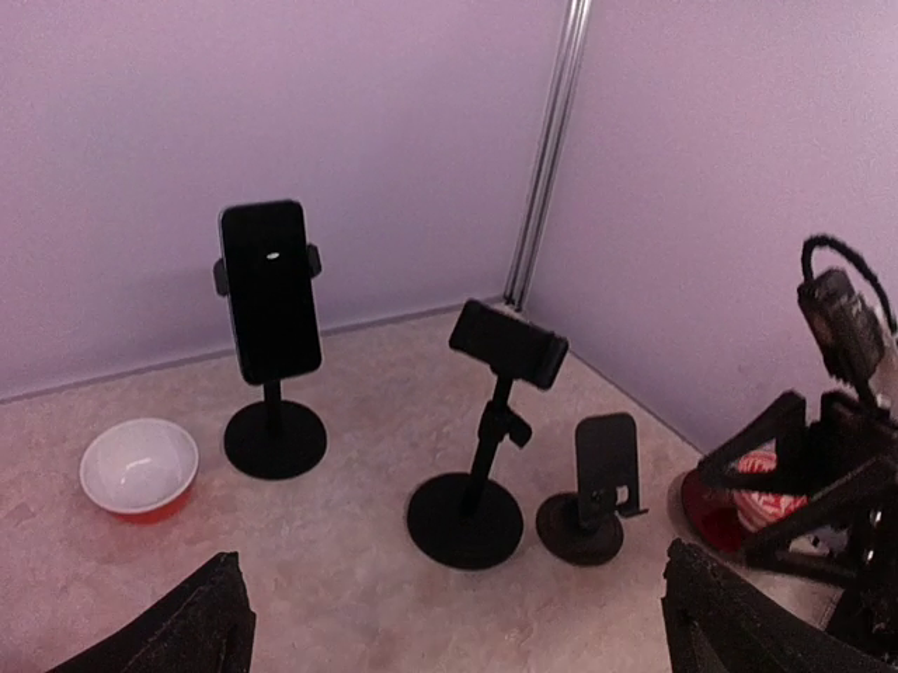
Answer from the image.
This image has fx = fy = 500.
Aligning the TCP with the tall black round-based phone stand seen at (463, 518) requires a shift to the right.
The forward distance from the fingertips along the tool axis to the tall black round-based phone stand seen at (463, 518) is 27 cm.
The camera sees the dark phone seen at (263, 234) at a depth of 36 cm.
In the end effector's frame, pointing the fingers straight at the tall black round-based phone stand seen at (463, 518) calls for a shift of 1 cm to the right and 26 cm down.
